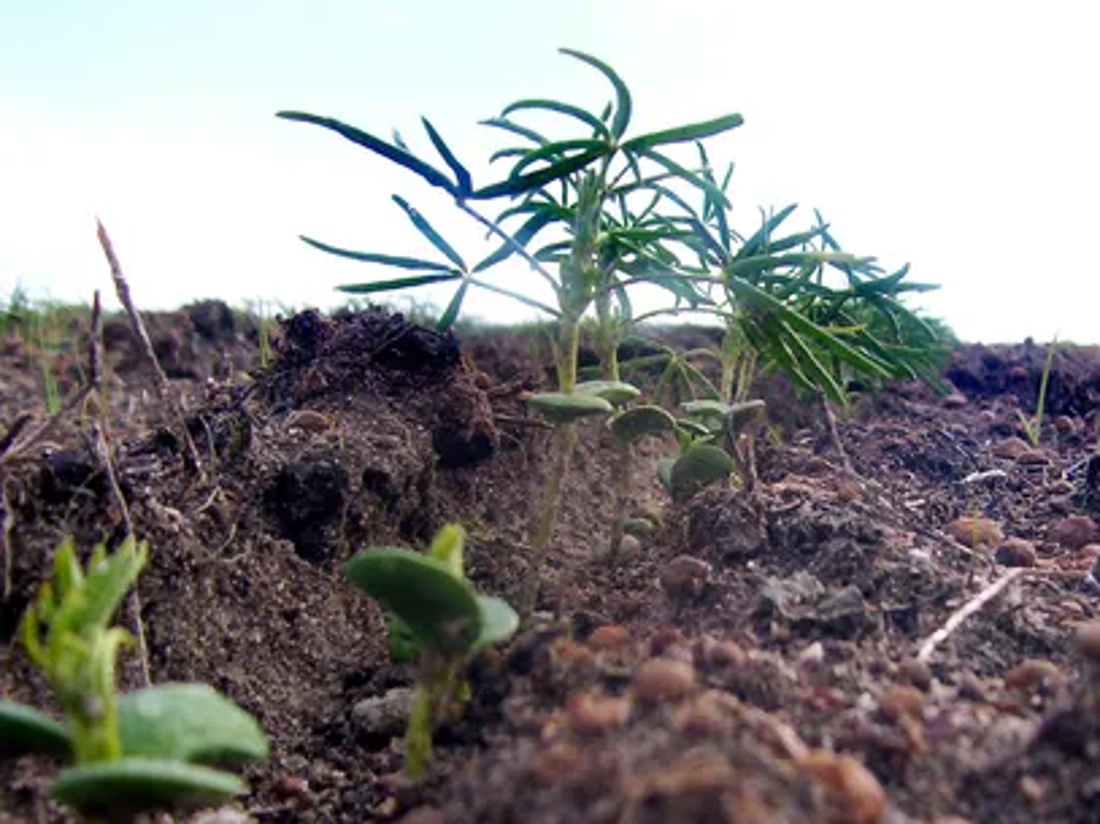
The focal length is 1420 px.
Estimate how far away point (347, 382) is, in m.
0.370
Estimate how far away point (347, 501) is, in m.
0.335
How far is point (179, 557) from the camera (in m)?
0.295
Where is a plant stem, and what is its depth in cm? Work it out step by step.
Pixel: (547, 511)
Opposite edges: (522, 617), (568, 422)
Apparent span = sqrt((568 - 522)**2 + (617 - 422)**2) = 200 px
Actual span ~ 4.4 cm
Distance = focal length * actual span / apparent span = 1420 * 4.4 / 200 = 31.2 cm
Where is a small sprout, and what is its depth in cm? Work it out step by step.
Pixel: (431, 622)
Opposite edges: (420, 776), (436, 536)
Apparent span = sqrt((436 - 420)**2 + (776 - 536)**2) = 241 px
Actual span ~ 3.9 cm
Distance = focal length * actual span / apparent span = 1420 * 3.9 / 241 = 23.0 cm
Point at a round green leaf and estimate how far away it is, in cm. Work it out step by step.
Pixel: (144, 784)
Opposite edges: (52, 784), (241, 784)
Apparent span = 241 - 52 = 189 px
Actual span ~ 2.5 cm
Distance = focal length * actual span / apparent span = 1420 * 2.5 / 189 = 18.8 cm
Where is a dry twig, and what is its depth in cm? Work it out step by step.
Pixel: (966, 614)
Opposite edges: (920, 655), (1022, 568)
Apparent span = sqrt((1022 - 920)**2 + (655 - 568)**2) = 134 px
Actual span ~ 2.6 cm
Distance = focal length * actual span / apparent span = 1420 * 2.6 / 134 = 27.6 cm
